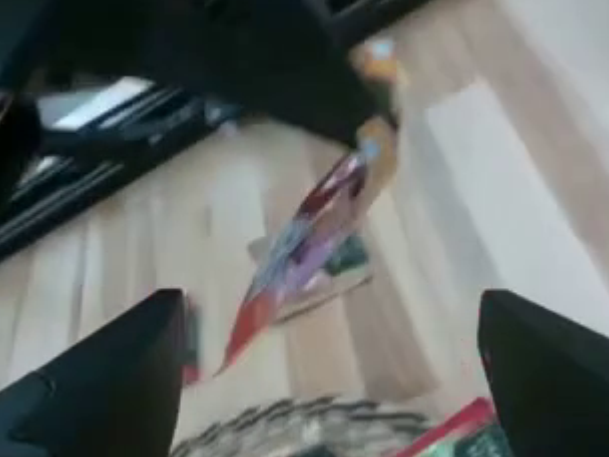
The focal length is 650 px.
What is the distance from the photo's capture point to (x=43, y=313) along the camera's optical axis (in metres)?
0.543

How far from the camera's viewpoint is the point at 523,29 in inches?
16.87

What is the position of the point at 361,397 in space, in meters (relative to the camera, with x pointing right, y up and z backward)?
(0.030, -0.090, -0.351)

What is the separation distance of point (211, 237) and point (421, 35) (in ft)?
0.707

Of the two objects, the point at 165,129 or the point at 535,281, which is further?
the point at 165,129

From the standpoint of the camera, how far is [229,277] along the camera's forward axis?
1.468 ft

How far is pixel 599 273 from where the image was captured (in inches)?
12.60

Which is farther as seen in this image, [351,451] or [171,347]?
[351,451]

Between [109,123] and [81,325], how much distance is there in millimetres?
185

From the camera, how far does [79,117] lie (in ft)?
1.953

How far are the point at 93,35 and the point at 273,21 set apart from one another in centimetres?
3.6

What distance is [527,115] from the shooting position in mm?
391

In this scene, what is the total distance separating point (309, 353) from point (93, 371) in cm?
31.4

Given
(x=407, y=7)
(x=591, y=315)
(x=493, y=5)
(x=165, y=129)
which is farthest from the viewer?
(x=165, y=129)

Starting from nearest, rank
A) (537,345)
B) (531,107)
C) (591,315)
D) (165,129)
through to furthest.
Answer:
(537,345)
(591,315)
(531,107)
(165,129)

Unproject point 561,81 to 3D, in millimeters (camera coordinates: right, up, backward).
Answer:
(153, 88, -391)

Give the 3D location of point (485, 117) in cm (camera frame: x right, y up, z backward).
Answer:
(11.2, 6.9, -40.6)

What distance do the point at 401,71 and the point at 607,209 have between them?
189 mm

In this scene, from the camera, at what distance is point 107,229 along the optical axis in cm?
56.1

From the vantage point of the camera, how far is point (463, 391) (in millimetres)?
325

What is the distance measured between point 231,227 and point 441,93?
0.574 feet

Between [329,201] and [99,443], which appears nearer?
[99,443]

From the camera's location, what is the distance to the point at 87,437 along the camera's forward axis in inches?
2.55
